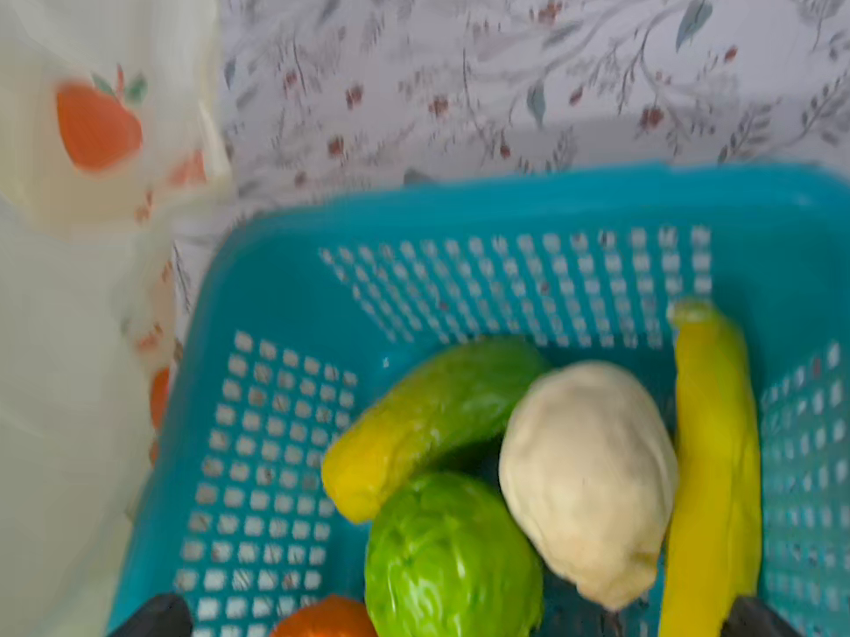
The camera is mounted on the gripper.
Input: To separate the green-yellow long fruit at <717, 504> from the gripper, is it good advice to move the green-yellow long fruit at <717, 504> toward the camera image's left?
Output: no
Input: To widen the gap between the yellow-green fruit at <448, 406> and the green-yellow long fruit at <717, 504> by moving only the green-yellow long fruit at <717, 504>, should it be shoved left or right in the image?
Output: right
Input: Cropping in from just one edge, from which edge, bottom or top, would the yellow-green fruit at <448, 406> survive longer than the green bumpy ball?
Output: bottom
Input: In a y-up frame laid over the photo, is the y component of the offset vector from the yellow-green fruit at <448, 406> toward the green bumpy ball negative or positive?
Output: negative
